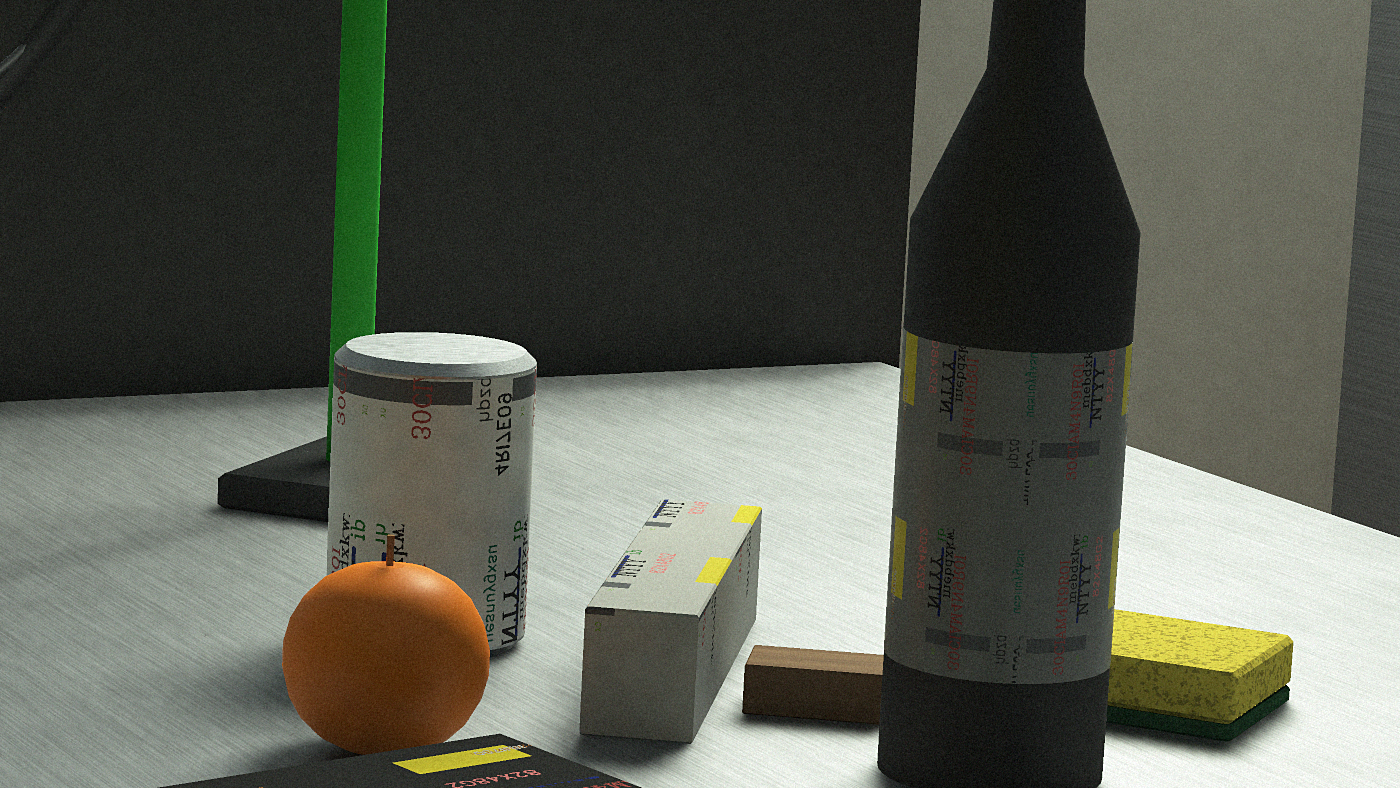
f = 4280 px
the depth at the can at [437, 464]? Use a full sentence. The can at [437, 464] has a depth from the camera of 5.0 ft.
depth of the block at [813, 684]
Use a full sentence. Along the camera's viewing axis, the block at [813, 684] is 4.9 ft out.
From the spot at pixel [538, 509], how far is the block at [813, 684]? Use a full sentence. The distance from the spot at pixel [538, 509] to the block at [813, 684] is 1.1 ft.
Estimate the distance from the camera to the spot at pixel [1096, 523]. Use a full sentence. The camera is separated from the spot at pixel [1096, 523] by 4.6 ft.
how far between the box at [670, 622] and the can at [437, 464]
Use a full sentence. The actual distance between the box at [670, 622] and the can at [437, 464] is close to 0.4 ft.
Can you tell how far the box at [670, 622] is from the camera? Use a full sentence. From where the picture was taken, the box at [670, 622] is about 4.8 ft away.
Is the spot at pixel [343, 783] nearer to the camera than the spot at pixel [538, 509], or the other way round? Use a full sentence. In this photo, of the spot at pixel [538, 509] and the spot at pixel [343, 783], the one closer to the camera is the spot at pixel [343, 783].
